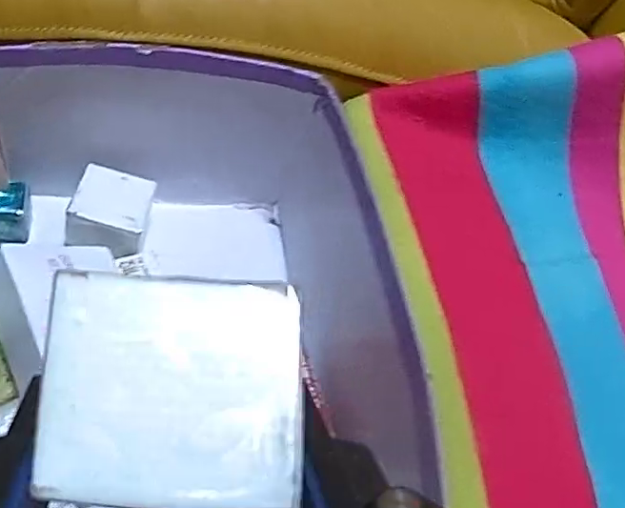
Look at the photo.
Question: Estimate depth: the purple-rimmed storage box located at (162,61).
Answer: 278 millimetres

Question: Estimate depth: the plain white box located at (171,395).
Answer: 87 millimetres

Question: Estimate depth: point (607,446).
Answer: 239 millimetres

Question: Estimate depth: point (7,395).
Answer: 247 millimetres

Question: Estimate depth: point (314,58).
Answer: 311 millimetres

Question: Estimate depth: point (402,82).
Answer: 333 millimetres

